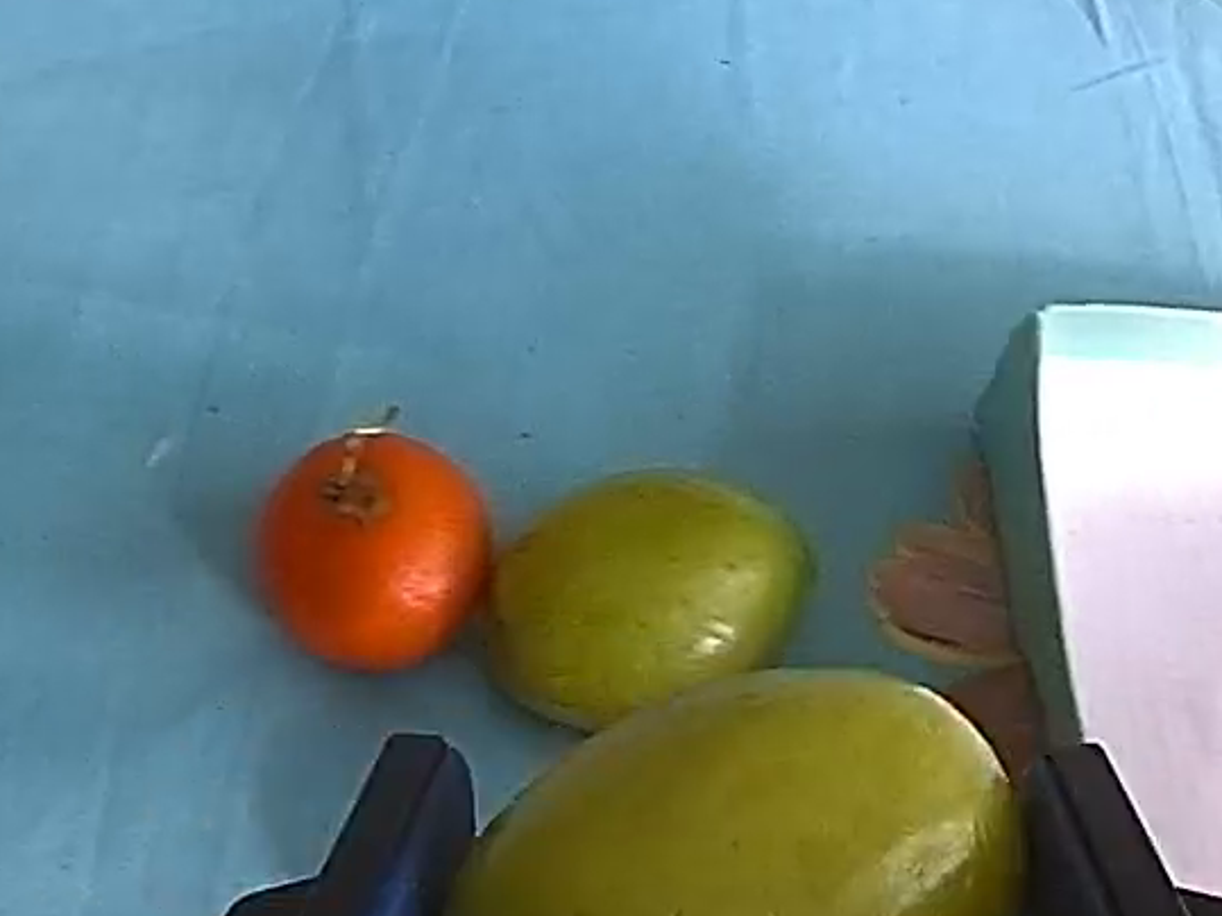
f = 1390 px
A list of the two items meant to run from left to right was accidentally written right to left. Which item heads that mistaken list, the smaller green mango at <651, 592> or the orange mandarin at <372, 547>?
the smaller green mango

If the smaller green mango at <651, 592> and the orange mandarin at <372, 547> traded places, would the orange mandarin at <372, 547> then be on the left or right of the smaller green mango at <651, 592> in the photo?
right

